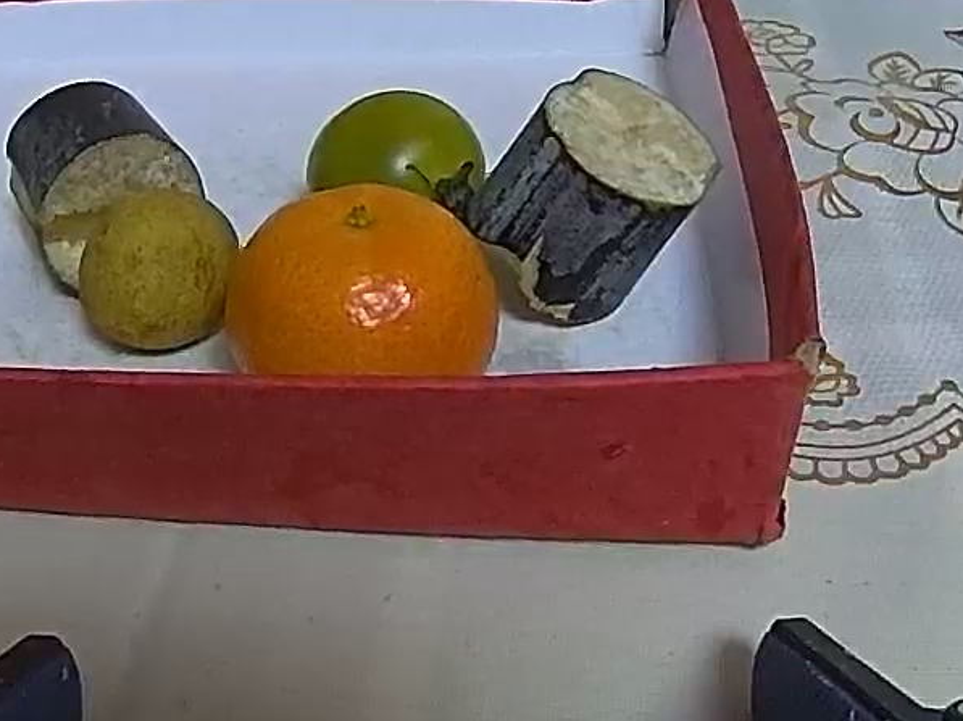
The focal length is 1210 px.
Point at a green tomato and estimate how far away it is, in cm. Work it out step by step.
Location: (397, 137)
Edges: (316, 138), (479, 147)
Size in pixels = sqrt((479 - 316)^2 + (147 - 138)^2) = 163 px
Real size ≈ 3.2 cm
Depth = focal length * real size / size in pixels = 1210 * 3.2 / 163 = 23.8 cm
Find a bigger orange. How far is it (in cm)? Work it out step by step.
Location: (362, 276)
Edges: (231, 281), (494, 281)
Size in pixels = 494 - 231 = 263 px
Real size ≈ 4.2 cm
Depth = focal length * real size / size in pixels = 1210 * 4.2 / 263 = 19.3 cm
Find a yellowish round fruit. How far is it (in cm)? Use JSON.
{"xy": [155, 270], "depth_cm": 20.5}
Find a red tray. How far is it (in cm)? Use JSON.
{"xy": [631, 450], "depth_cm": 16.6}
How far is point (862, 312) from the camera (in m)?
0.229
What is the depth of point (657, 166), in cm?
20.8
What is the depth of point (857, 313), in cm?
23.0
